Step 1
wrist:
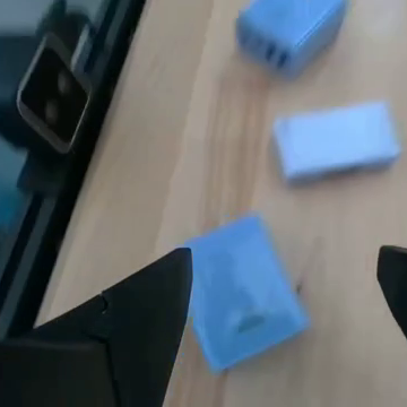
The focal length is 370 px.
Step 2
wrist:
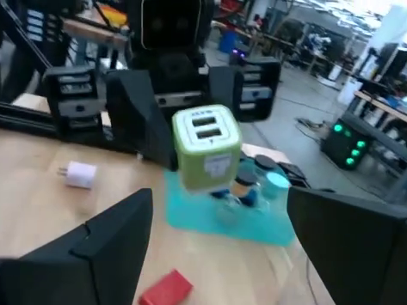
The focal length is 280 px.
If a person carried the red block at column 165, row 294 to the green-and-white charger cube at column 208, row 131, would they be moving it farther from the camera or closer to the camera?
Closer.
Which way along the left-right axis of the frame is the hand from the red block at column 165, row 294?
Right.
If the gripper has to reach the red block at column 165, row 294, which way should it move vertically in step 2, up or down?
Down.
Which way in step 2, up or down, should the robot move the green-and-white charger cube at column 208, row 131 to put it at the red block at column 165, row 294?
Down.
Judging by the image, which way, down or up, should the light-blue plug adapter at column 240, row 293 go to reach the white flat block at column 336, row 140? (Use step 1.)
Up.
